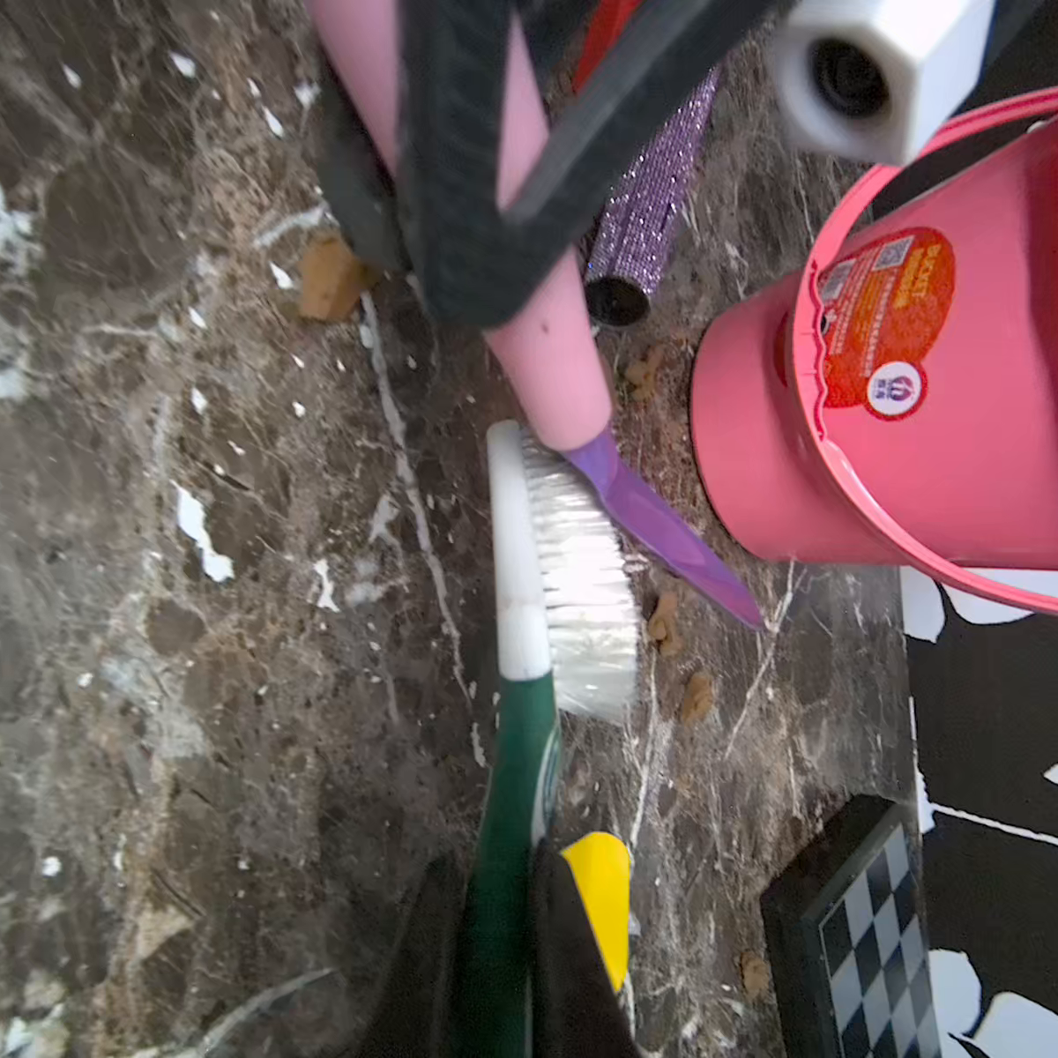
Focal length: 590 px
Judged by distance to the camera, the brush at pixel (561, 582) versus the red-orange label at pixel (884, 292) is closer.
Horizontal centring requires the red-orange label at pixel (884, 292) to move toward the left.
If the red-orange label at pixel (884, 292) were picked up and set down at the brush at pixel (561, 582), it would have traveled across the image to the left.
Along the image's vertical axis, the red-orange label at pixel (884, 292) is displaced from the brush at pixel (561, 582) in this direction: up.
